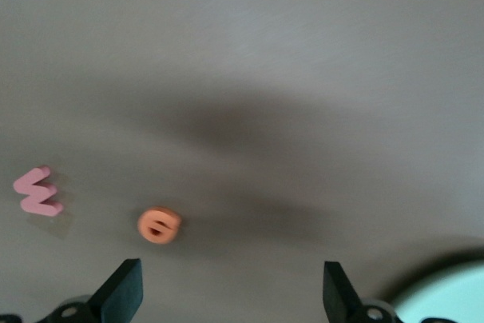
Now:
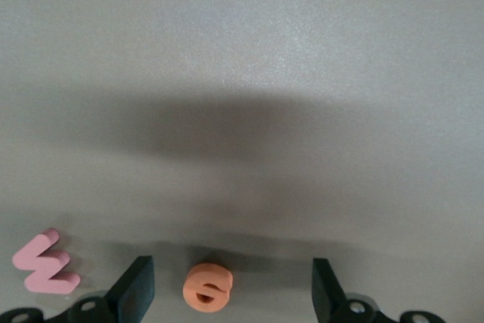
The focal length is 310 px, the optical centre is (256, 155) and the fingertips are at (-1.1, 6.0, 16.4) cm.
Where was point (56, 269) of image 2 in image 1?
[45, 196]
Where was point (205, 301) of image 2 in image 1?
[156, 234]
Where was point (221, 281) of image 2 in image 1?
[170, 220]
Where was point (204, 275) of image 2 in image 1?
[156, 213]
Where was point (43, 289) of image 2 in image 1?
[34, 210]
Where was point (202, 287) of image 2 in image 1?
[154, 223]
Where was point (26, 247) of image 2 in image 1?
[24, 176]
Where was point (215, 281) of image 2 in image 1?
[165, 220]
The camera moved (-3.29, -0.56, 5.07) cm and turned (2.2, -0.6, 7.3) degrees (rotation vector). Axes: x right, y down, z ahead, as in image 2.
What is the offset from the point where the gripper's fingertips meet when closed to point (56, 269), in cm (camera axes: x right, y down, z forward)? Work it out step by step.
In image 1: (45, 196)
Lens distortion: small
With the camera's turn undone = (45, 196) rotated by (-2.2, 0.6, -7.3) degrees = (56, 234)
Parallax in y = 234 - 269 = -35 px
Pixels from centre = 234 - 155 = 79 px
Depth = (focal length * move down - pixels from centre * move ahead) / parallax = (310 * (-0.56) - 79 * 5.07) / (-35) = (-173.6 - 400.53) / (-35) = -574.13 / (-35) = 16.4 cm
Right of the camera = (x - centre x) * depth / focal length = (56 - 256) * 16.4 / 310 = -10.6 cm
Down from the camera = (y - centre y) * depth / focal length = (269 - 155) * 16.4 / 310 = 6.0 cm
From the fingertips = (right, down, depth) - fingertips = (-10.6, 6.0, 16.4) - (-1.1, 6.0, 16.4) = (-9.5, 0.0, 0.0) cm
Is that point where the fingertips would close? no
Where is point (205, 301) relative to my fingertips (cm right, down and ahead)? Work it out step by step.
In image 1: (156, 234)
Lens distortion: small
With the camera's turn undone = (156, 234) rotated by (-2.2, 0.6, -7.3) degrees = (170, 259)
Parallax in y = 259 - 301 = -42 px
Pixels from centre = 259 - 155 = 104 px
Depth = (focal length * move down - pixels from centre * move ahead) / parallax = (310 * (-0.56) - 104 * 5.07) / (-42) = (-173.6 - 527.28) / (-42) = -700.88 / (-42) = 16.7 cm
Right of the camera = (x - centre x) * depth / focal length = (205 - 256) * 16.7 / 310 = -2.7 cm
Down from the camera = (y - centre y) * depth / focal length = (301 - 155) * 16.7 / 310 = 7.9 cm
From the fingertips = (right, down, depth) - fingertips = (-2.7, 7.9, 16.7) - (-1.1, 6.0, 16.4) = (-1.6, 1.9, 0.3) cm
Is that point where the fingertips would close? no
